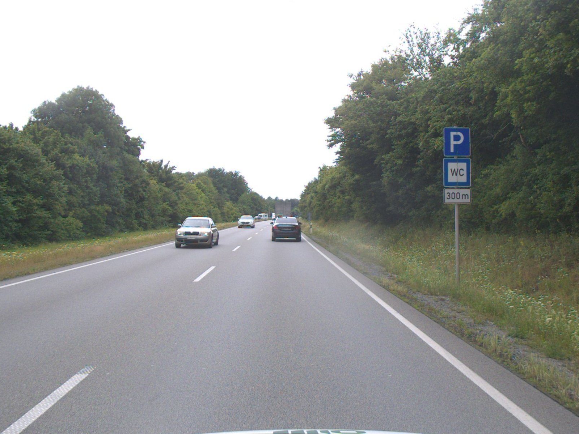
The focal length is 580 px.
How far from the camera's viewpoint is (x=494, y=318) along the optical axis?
9354 millimetres

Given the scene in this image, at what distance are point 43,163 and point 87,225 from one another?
8.17m

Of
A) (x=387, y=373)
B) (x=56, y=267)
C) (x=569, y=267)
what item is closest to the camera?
(x=387, y=373)

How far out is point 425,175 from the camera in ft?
97.8

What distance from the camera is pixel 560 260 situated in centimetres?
1376

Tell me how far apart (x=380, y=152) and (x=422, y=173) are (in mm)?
5634

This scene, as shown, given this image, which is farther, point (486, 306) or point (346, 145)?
point (346, 145)

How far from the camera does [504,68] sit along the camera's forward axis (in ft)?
50.5

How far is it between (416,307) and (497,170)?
31.2 ft

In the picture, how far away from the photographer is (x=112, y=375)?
5.70 metres

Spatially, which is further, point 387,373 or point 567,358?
point 567,358

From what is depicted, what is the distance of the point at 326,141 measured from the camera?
129 feet

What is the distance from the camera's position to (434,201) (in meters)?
27.5

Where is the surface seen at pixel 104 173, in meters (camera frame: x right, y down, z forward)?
(-15.99, -3.56, 50.30)

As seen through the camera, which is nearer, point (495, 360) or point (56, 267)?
point (495, 360)

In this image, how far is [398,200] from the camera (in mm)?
33841

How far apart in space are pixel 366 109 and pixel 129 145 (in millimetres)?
44052

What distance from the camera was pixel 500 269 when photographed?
15.9 metres

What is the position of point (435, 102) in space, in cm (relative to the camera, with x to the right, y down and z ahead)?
(562, -422, 2252)

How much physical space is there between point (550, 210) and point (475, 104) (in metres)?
5.77

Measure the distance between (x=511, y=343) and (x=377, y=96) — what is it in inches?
1057

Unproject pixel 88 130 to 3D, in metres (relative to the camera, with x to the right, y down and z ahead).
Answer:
(-21.05, -8.69, 61.08)

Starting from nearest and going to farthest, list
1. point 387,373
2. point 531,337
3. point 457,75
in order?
point 387,373 → point 531,337 → point 457,75
